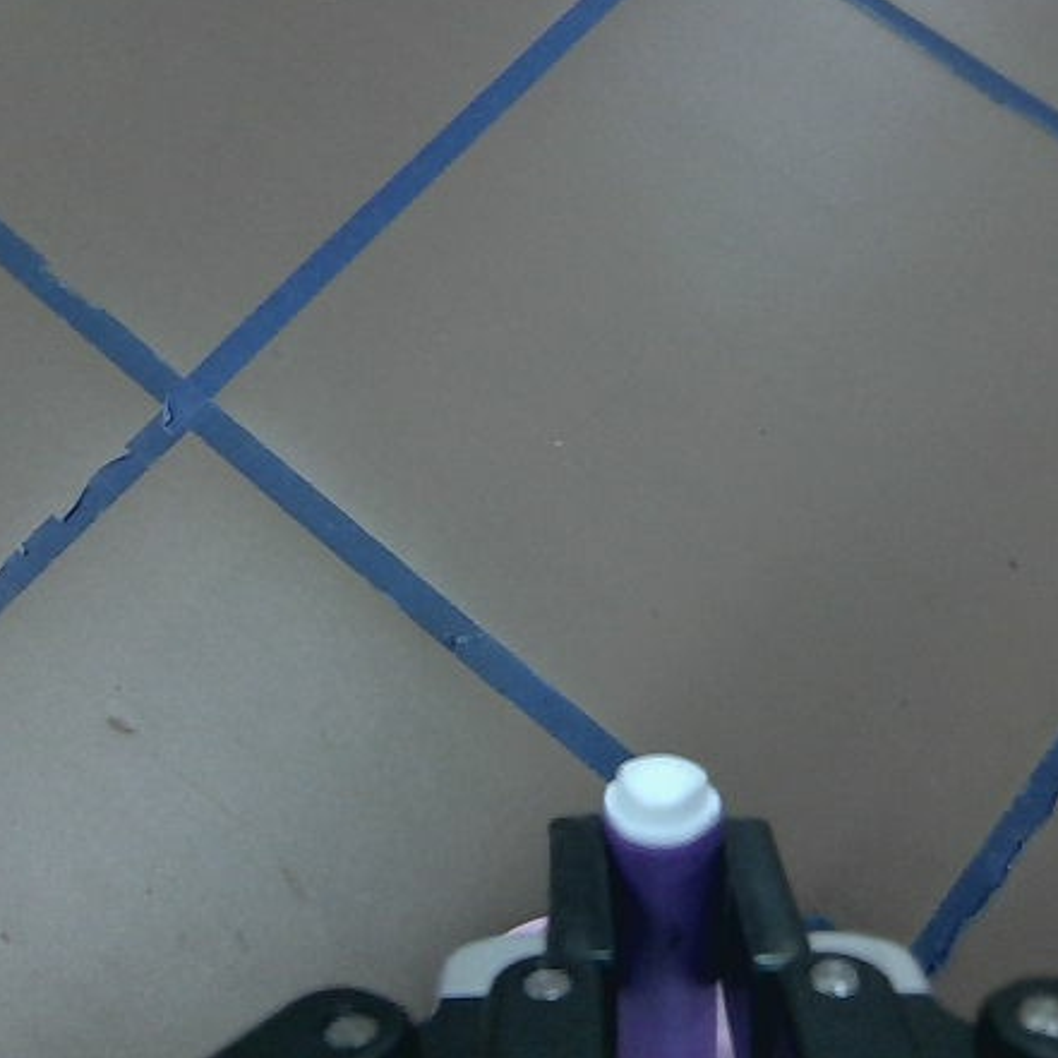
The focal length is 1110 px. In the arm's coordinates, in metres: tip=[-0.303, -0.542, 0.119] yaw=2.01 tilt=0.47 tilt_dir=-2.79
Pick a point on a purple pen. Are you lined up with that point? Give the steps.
Purple pen: pixel (658, 802)
Spot straight below the gripper: (659, 887)
Offset right in the image ≈ -0.002 m
Offset up in the image ≈ 0.010 m
Image right, in the arm's axes = (cos(yaw), sin(yaw)) = (cos(2.01), sin(2.01)) = (-0.425, 0.905)
Image up, in the arm's axes = (-sin(yaw), cos(yaw)) = (-0.905, -0.425)
Move = offset right × image right + offset up × image up = -0.002 × (-0.425, 0.905) + 0.010 × (-0.905, -0.425) = (-0.008, -0.006) m
Target = tip + move = (-0.303, -0.542) + (-0.008, -0.006) = (-0.311, -0.548) m
Distance to move = √((-0.008)² + (-0.006)²) = 0.010 m
Lined up (within 0.02 m)? 0.010 < 0.02, so yes
